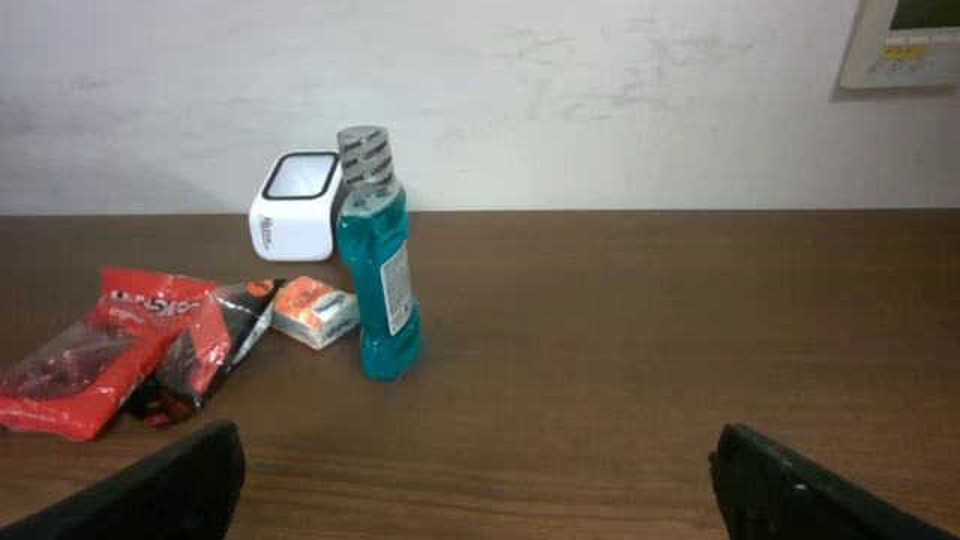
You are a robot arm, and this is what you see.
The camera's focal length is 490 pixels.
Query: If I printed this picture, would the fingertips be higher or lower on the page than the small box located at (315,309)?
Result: lower
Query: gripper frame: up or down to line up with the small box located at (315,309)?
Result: down
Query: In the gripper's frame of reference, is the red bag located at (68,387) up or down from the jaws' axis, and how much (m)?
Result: 0.140 down
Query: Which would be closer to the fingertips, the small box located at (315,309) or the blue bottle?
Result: blue bottle
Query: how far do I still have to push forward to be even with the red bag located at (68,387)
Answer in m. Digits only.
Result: 0.192
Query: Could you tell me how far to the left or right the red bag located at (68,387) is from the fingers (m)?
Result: 0.280 left
